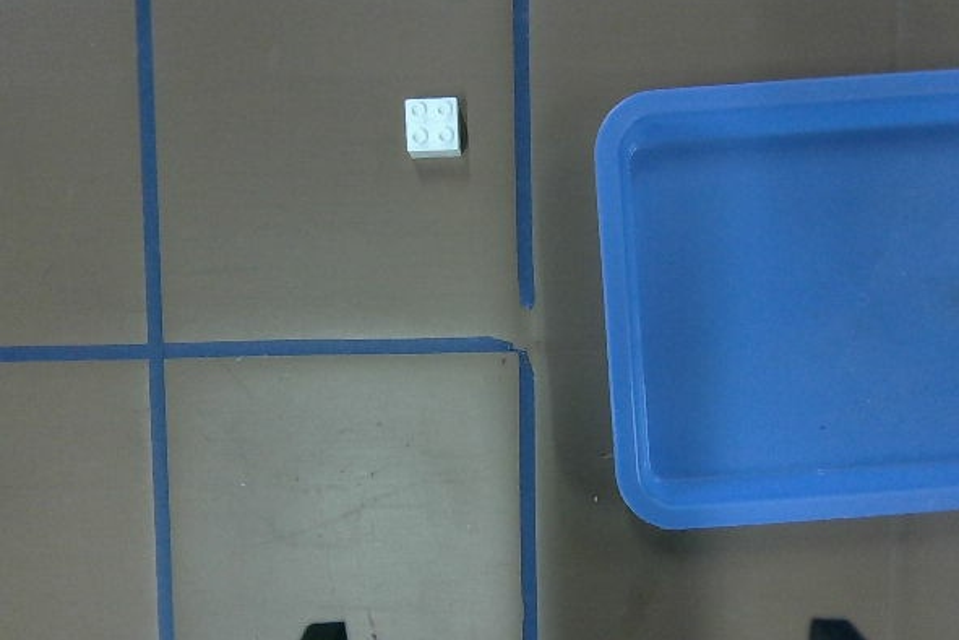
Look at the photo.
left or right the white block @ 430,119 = Left
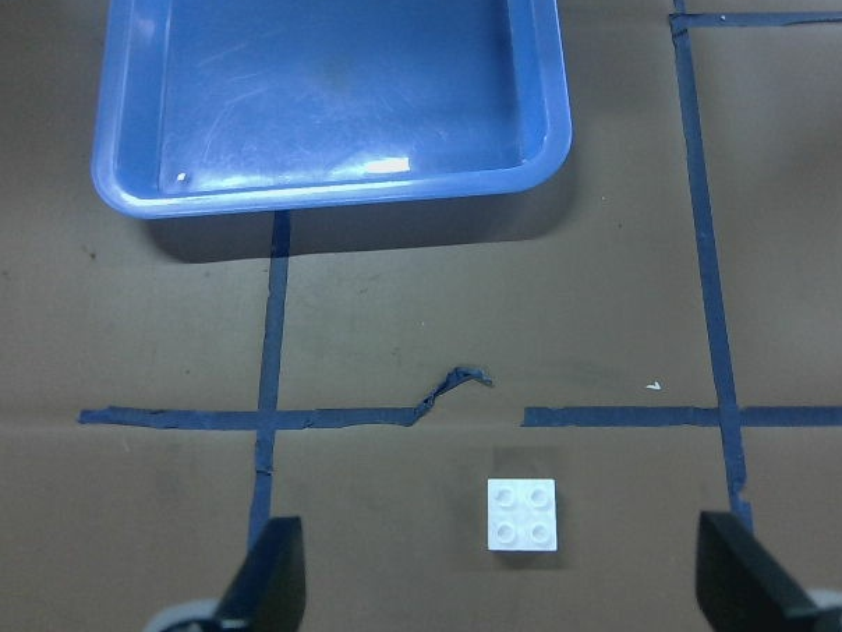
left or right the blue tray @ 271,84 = Left
